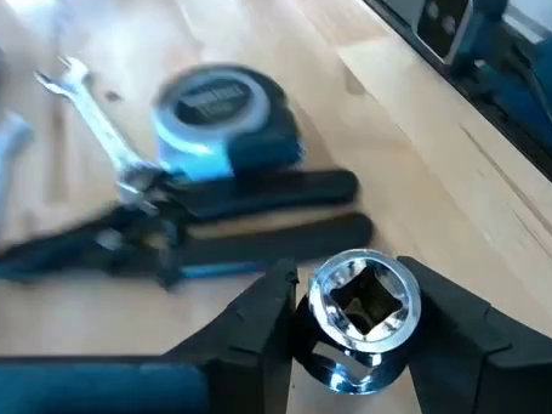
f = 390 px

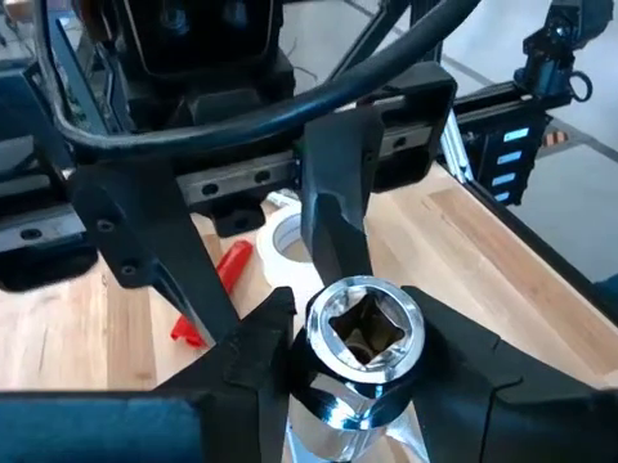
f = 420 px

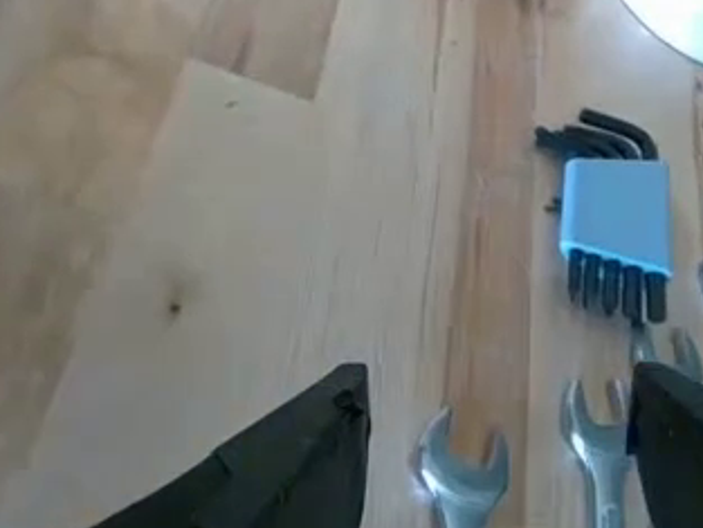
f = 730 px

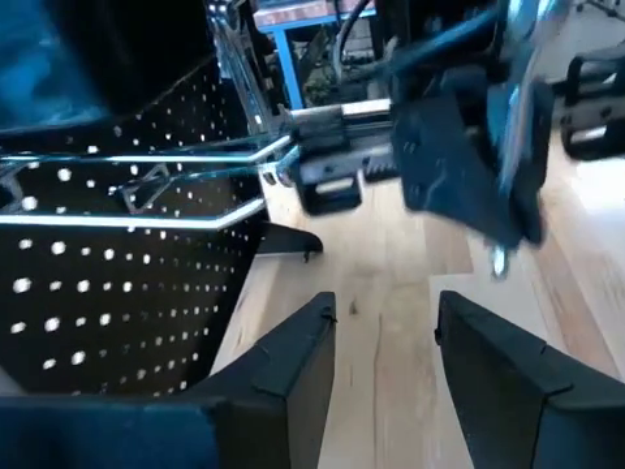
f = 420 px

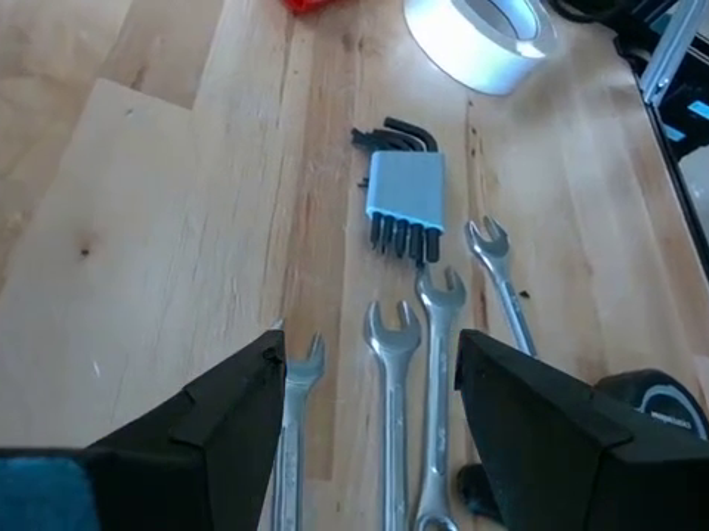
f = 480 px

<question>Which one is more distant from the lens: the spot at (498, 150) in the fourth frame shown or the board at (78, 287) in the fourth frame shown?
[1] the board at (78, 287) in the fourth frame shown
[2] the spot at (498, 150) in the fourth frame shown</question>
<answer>1</answer>
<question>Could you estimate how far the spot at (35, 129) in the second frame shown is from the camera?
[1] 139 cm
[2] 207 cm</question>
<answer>2</answer>
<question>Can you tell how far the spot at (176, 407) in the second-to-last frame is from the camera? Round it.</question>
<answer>4 cm</answer>
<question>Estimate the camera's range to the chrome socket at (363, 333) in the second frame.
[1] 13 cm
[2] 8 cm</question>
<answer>2</answer>
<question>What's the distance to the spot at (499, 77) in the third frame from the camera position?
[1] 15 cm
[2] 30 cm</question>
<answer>2</answer>
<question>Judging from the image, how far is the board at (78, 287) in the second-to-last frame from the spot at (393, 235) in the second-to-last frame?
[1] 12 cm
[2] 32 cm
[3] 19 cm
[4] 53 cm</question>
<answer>2</answer>
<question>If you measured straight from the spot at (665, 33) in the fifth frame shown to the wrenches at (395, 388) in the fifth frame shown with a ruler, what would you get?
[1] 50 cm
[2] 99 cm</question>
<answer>1</answer>
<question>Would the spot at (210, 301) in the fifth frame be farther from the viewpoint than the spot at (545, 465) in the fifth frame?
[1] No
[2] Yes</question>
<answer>2</answer>
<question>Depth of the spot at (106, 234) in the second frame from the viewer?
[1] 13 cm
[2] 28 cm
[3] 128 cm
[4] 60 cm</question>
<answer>1</answer>
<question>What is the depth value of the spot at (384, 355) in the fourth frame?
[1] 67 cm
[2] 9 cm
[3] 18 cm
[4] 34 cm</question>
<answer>4</answer>
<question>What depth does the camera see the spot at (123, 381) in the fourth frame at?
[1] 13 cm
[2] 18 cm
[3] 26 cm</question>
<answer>3</answer>
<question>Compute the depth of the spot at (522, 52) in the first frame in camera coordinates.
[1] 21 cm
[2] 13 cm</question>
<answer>1</answer>
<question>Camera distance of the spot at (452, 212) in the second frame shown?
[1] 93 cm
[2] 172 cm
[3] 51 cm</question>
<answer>3</answer>
